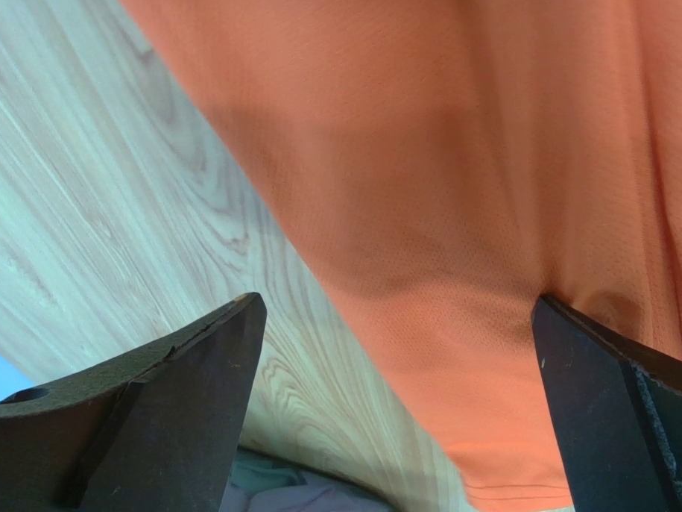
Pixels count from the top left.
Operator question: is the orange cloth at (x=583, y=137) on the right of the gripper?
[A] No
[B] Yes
B
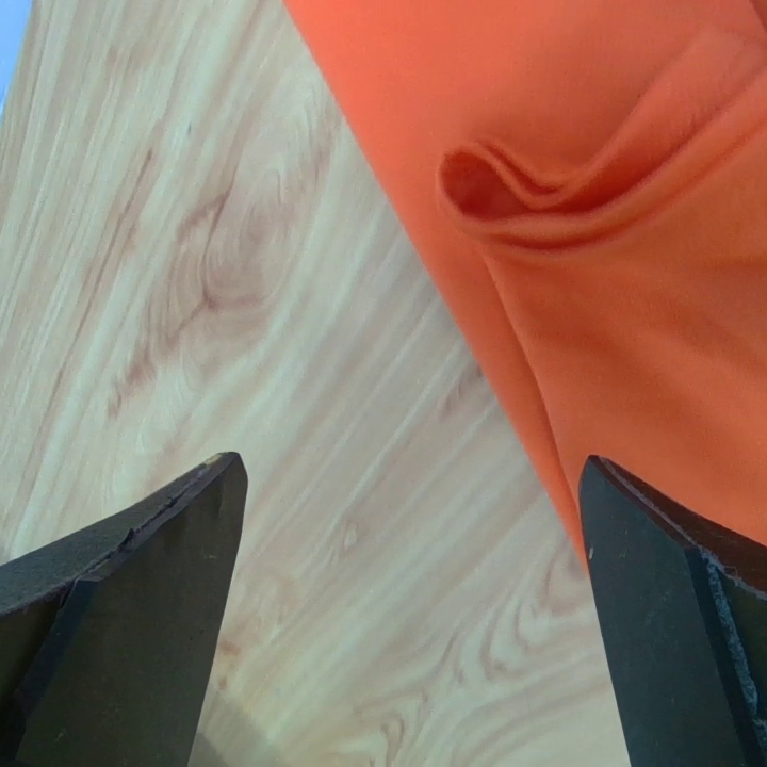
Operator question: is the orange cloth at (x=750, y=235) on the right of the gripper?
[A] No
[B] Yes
B
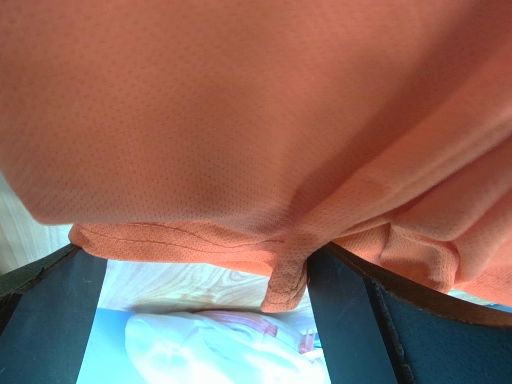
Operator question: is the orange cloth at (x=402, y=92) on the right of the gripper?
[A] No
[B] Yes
B
